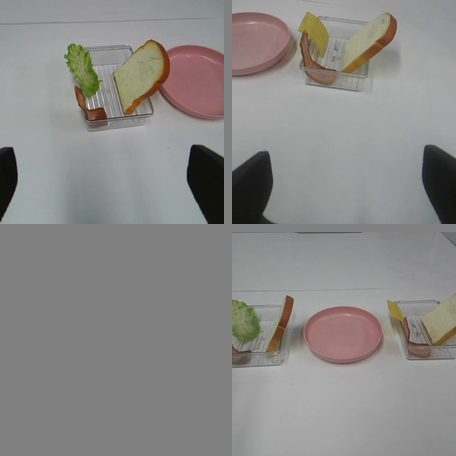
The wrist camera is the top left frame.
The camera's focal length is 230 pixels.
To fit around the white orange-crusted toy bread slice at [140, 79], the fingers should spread 5.3 inches.
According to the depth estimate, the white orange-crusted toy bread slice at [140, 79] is 17.8 inches from the camera.
